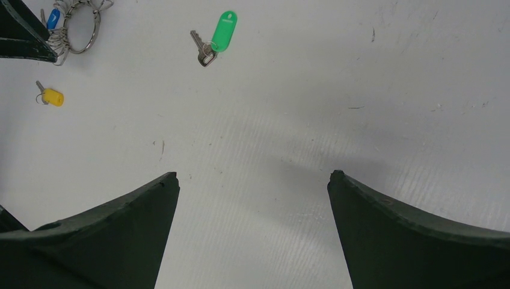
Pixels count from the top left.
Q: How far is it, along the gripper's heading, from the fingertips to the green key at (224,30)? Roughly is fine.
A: In the pointing direction, the distance still to close between the jaws and the green key at (224,30) is 0.21m.
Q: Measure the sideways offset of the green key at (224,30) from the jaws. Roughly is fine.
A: I need to move sideways to line up with the green key at (224,30), and the move is 0.03m left.
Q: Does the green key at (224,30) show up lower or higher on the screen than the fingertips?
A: The green key at (224,30) is higher in the image.
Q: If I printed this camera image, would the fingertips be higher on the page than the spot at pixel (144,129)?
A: No.
